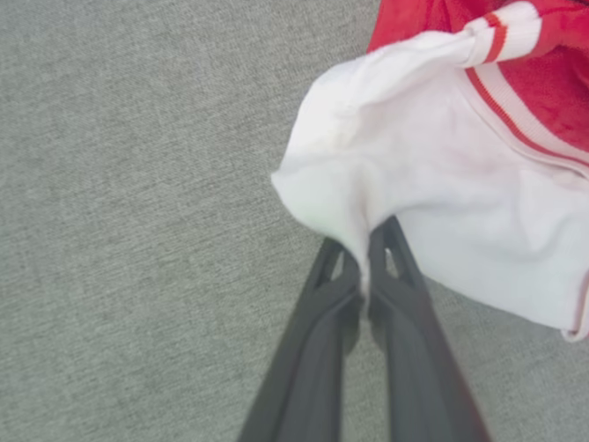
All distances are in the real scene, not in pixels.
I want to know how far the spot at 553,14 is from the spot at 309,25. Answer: 96 mm
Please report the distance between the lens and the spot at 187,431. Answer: 168 mm
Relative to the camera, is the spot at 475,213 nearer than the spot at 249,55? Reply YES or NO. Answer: YES
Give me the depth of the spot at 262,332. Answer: 166 mm
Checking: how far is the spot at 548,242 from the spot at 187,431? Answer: 144 mm
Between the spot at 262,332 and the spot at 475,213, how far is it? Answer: 89 mm
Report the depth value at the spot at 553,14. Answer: 113 mm
